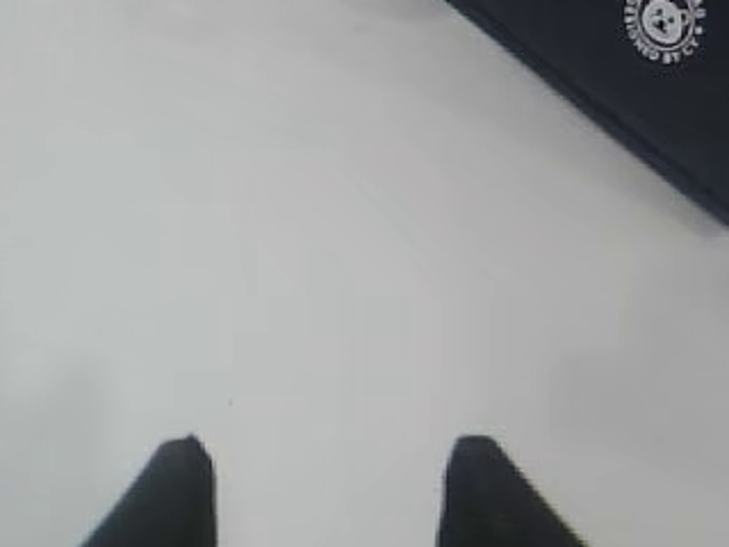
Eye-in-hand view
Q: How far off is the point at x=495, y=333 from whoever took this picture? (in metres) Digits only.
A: 0.415
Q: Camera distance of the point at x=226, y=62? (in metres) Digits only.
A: 0.494
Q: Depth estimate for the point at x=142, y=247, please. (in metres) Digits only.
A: 0.436
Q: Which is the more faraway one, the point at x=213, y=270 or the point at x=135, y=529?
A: point at x=213, y=270
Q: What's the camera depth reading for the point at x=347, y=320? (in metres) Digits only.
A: 0.418
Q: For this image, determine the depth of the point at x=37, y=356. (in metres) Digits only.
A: 0.407
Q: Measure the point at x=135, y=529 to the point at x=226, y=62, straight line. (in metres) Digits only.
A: 0.417
